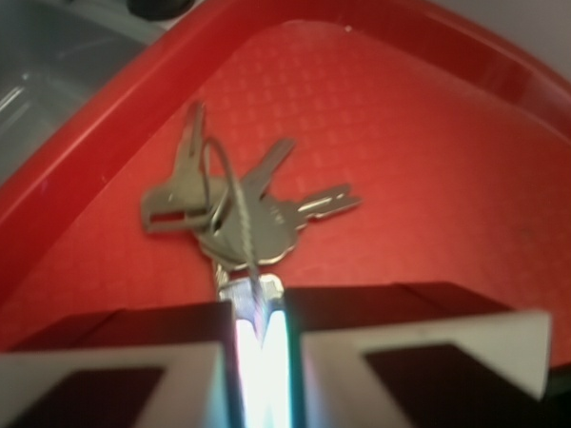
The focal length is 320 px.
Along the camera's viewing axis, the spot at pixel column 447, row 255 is 103 mm out.
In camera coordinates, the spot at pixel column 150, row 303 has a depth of 88 mm.
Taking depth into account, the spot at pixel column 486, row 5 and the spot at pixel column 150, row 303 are 172 mm apart.
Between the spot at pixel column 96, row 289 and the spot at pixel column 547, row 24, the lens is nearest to the spot at pixel column 96, row 289.
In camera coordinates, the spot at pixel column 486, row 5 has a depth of 125 mm.
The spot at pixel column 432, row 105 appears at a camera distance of 129 mm.
